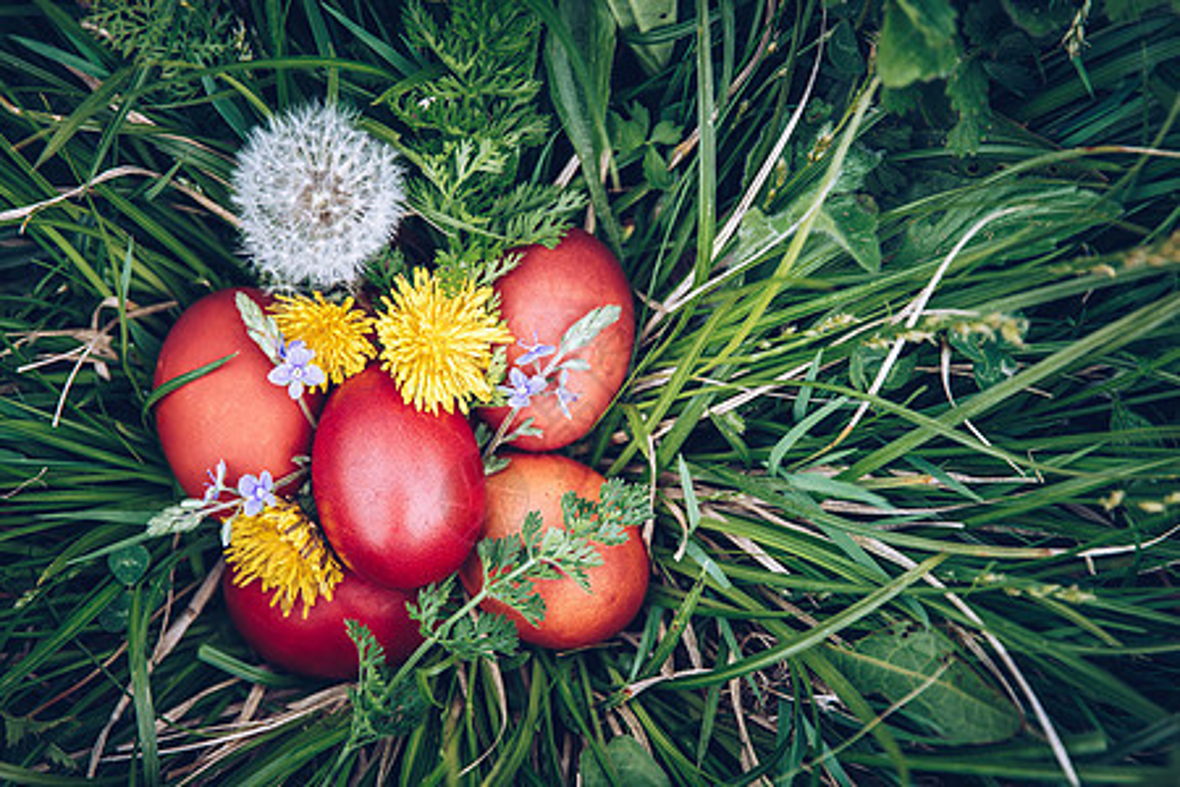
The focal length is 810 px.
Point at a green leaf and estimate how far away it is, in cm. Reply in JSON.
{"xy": [929, 686], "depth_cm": 20.7}
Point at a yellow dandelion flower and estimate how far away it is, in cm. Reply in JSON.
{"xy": [439, 342], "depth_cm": 19.8}
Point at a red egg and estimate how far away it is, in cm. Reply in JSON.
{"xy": [397, 484], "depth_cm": 20.0}
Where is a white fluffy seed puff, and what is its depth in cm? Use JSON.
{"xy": [315, 198], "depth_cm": 20.6}
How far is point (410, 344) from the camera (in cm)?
20.0
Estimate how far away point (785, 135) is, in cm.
22.1
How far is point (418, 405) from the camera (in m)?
0.202
